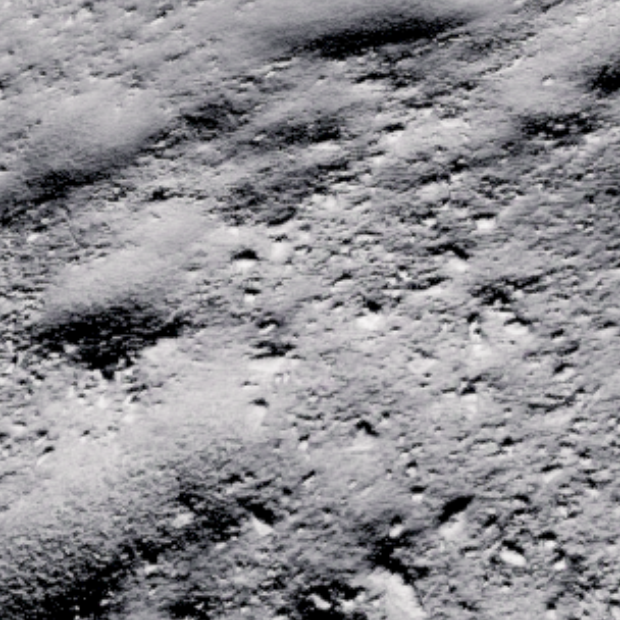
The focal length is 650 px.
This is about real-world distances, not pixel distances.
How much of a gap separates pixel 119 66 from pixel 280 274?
228 centimetres

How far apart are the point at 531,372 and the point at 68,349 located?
1783mm

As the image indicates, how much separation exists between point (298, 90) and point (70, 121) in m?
1.37

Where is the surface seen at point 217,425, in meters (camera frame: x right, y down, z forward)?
(-0.28, 0.38, 2.20)

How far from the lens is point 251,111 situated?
131 inches

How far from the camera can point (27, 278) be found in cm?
313

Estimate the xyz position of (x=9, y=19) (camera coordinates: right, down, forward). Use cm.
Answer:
(-204, -204, 536)

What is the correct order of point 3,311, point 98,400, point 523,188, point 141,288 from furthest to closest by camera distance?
point 3,311 > point 141,288 > point 98,400 > point 523,188

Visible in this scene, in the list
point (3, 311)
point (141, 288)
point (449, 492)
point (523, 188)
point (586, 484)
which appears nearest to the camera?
point (586, 484)

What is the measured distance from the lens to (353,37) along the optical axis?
3.44 meters

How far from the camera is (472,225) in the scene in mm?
2309

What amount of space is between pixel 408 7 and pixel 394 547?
2.83m

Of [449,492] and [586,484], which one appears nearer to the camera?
[586,484]

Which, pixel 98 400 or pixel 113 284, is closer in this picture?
pixel 98 400

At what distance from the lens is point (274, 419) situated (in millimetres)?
2120

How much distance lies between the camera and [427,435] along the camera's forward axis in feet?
6.06

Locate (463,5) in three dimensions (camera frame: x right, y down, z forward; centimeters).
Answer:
(79, -150, 326)

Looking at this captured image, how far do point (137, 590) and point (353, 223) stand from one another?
4.75ft

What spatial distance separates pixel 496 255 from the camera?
85.6 inches

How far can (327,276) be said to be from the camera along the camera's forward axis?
2.43 metres

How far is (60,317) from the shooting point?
2.88 metres

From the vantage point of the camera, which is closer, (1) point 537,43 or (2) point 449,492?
(2) point 449,492

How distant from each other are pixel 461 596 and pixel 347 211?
1.56 metres
